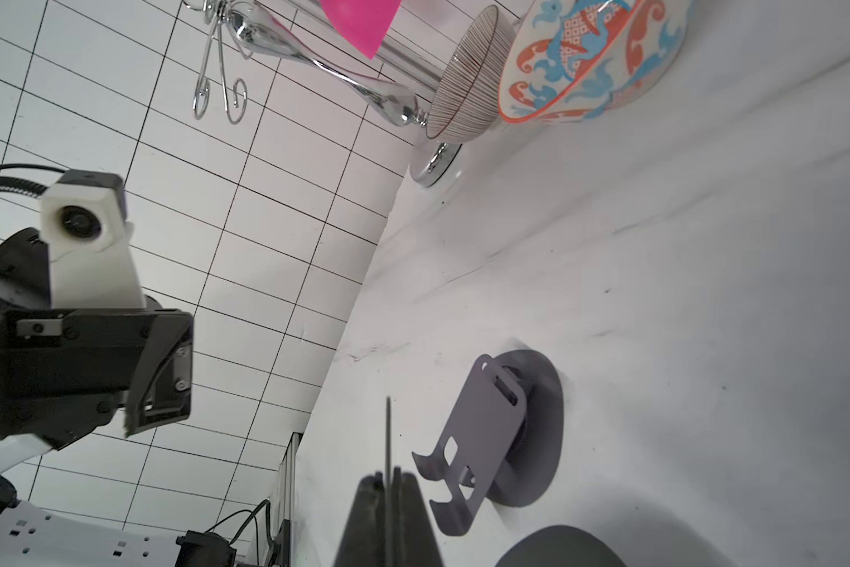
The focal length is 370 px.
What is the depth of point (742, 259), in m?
0.141
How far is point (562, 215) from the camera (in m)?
0.245
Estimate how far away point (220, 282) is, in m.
0.704
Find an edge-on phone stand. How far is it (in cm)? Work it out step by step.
Position in the image: (505, 422)
Endpoints: (450, 415), (550, 483)
Apparent size = √((550 − 450)² + (483 − 415)²) = 121 px
True size ≈ 7.1 cm
Distance from the camera = focal length × true size / apparent size = 370 × 7.1 / 121 = 21.7 cm
